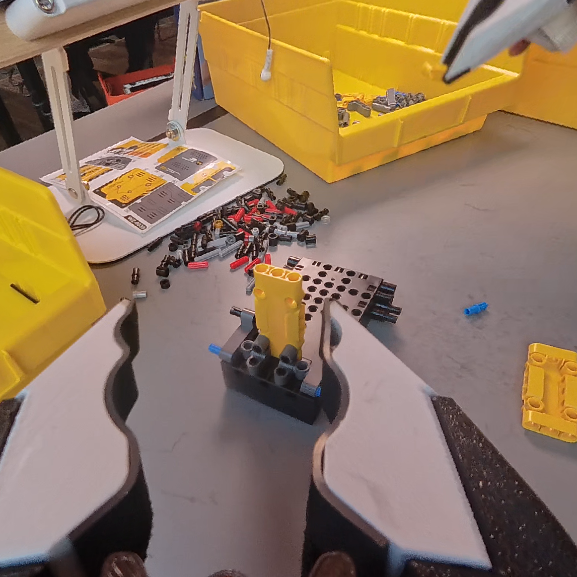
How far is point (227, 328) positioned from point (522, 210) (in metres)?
0.261

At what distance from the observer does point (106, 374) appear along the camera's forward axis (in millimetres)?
92

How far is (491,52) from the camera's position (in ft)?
0.945

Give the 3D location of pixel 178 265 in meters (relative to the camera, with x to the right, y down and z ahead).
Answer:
(-0.089, -0.016, 0.321)

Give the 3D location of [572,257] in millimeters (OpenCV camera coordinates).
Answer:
(197, -17, 320)

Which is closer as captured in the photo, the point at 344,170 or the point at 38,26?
the point at 38,26

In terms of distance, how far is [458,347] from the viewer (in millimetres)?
258

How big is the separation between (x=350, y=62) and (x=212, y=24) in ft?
0.697

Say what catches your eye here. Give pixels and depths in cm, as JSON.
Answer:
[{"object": "black perforated block assembly", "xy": [269, 374], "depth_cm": 21.2}, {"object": "white stand", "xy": [248, 155], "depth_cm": 45.4}, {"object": "small blue pin", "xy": [476, 309], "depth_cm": 27.5}]

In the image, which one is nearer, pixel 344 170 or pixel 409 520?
pixel 409 520

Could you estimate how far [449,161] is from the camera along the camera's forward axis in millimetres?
435

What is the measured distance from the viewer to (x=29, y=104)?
2.506 metres

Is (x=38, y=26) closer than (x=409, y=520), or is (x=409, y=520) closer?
(x=409, y=520)

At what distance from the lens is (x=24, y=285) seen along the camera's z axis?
0.289 metres

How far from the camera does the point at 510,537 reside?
2.52 inches

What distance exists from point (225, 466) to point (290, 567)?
2.22 inches

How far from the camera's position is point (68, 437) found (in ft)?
0.238

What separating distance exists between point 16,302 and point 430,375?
0.295 m
